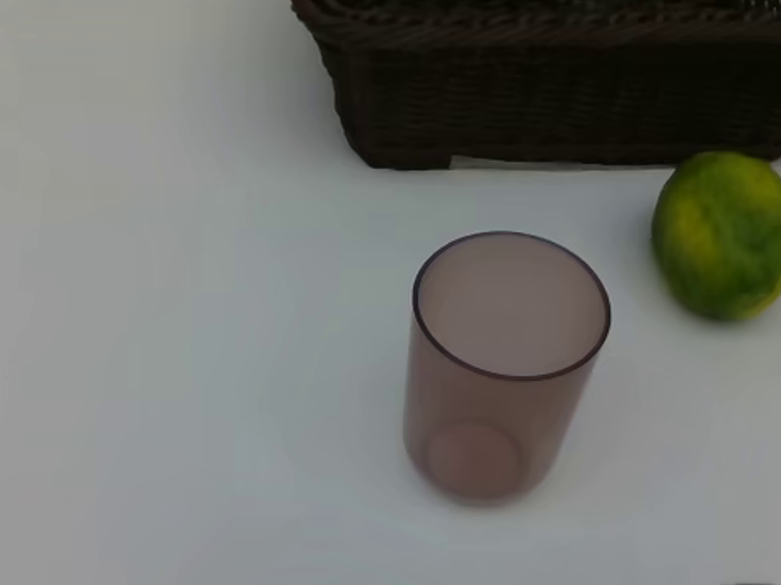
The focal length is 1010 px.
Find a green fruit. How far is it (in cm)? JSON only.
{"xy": [726, 221], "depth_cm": 43.0}
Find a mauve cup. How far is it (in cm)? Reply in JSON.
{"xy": [510, 330], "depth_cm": 36.9}
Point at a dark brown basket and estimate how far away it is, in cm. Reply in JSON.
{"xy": [596, 67], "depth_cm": 46.2}
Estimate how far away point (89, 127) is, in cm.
54.5
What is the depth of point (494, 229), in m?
0.506
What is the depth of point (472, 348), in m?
0.369
